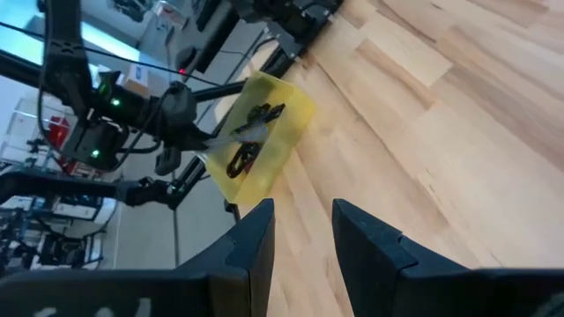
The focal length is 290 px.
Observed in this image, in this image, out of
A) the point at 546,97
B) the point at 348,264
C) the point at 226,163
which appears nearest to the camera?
the point at 348,264

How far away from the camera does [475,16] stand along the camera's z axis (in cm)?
37.7

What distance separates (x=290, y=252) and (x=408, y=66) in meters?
0.355

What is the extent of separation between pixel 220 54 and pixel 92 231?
16.086ft

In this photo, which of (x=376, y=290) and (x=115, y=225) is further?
(x=115, y=225)

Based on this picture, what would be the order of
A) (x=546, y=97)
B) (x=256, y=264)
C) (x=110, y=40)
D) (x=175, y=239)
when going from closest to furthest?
(x=256, y=264) < (x=546, y=97) < (x=175, y=239) < (x=110, y=40)

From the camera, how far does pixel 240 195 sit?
0.551 meters

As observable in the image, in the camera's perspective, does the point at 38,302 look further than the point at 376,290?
No

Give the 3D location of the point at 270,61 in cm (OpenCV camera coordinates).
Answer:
(-2.0, -24.4, 69.8)

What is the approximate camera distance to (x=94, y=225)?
467.4 centimetres

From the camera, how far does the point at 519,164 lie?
29.5 cm

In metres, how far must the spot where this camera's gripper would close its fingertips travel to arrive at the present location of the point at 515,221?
0.291

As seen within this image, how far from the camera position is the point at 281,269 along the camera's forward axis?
0.493 meters

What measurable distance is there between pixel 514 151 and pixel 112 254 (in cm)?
474.4

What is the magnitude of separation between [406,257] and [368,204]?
0.364 meters

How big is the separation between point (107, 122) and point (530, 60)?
56.3 cm

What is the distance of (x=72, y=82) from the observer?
384 millimetres

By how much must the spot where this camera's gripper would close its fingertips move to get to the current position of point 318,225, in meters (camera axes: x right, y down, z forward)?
(0.054, 0.088, 0.355)

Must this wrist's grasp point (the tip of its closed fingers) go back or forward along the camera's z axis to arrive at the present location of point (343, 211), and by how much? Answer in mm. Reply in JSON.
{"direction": "back", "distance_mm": 17}

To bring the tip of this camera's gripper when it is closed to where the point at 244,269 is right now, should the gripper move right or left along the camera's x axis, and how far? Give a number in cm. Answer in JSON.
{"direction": "left", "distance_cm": 1.7}

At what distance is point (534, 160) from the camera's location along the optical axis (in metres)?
0.287

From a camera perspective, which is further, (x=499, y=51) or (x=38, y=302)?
(x=499, y=51)

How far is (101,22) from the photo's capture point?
4.940 meters

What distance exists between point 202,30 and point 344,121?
76.2 centimetres

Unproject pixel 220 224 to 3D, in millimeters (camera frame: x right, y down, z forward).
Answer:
(-454, 500, 2212)

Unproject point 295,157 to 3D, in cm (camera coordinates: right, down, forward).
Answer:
(3.2, -0.7, 55.5)

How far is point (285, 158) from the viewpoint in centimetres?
56.8
